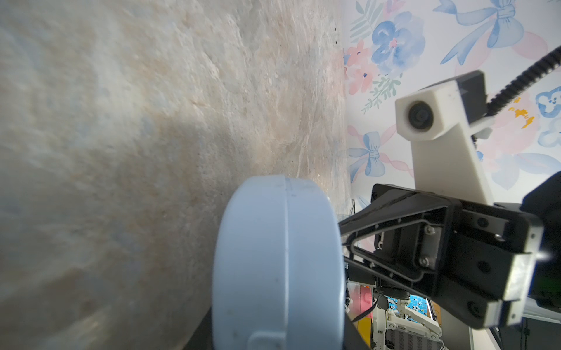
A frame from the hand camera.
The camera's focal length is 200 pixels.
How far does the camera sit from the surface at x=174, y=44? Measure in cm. 9.4 centimeters
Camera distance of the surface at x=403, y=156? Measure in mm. 625 millimeters
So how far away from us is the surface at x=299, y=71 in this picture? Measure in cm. 24.8 centimeters
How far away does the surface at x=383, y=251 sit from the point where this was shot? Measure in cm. 15.1 centimeters
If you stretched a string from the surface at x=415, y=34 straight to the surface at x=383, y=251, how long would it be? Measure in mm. 671 millimeters
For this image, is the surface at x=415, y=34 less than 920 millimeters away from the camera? yes
